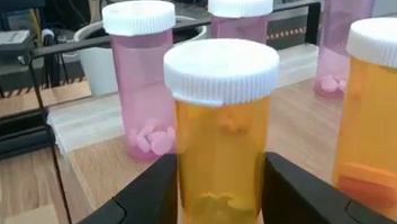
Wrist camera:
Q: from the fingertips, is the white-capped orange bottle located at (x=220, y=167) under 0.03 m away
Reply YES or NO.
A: YES
